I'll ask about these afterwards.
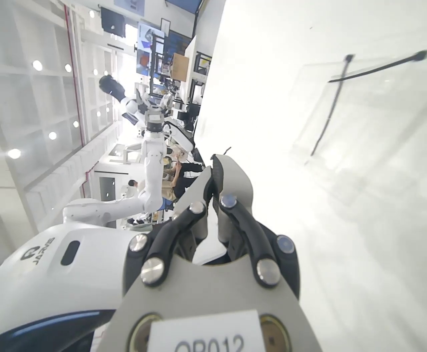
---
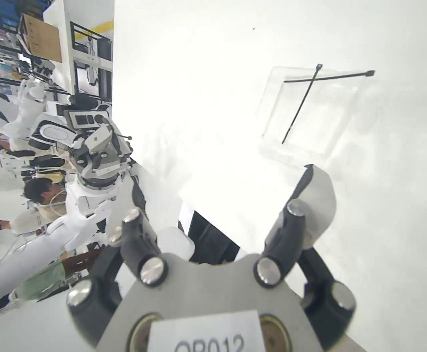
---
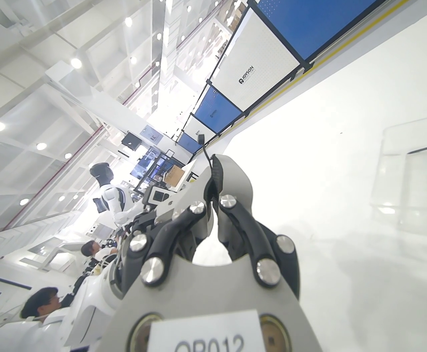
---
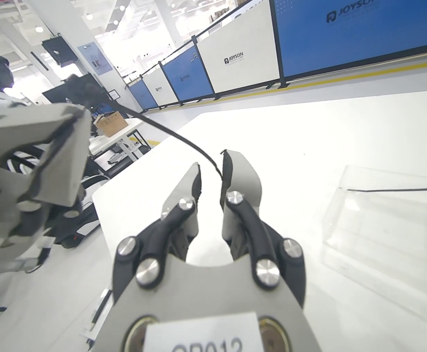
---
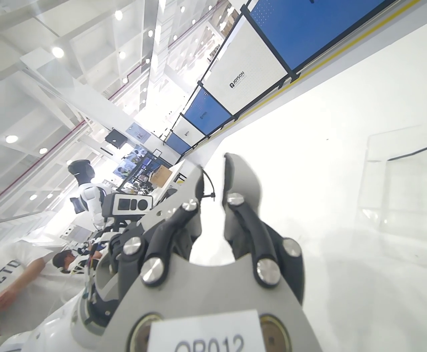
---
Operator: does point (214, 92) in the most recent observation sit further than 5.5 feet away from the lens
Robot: yes
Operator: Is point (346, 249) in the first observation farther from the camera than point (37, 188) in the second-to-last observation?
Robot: yes
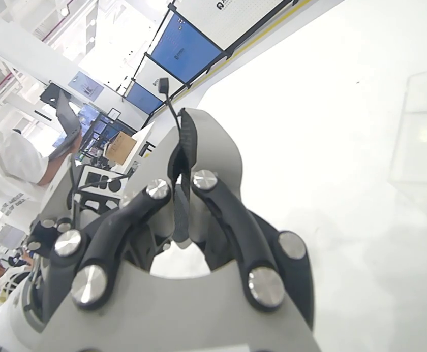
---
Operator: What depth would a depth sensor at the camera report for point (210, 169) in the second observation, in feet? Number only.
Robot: 1.0
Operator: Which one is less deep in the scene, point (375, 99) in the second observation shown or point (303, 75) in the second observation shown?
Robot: point (375, 99) in the second observation shown
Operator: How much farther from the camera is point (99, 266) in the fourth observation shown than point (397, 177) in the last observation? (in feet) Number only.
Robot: 3.6
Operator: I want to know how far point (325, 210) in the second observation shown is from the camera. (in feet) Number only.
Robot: 0.3
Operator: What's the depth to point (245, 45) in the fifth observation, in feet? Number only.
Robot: 6.7
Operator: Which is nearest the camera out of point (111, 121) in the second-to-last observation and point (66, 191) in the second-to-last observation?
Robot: point (111, 121) in the second-to-last observation
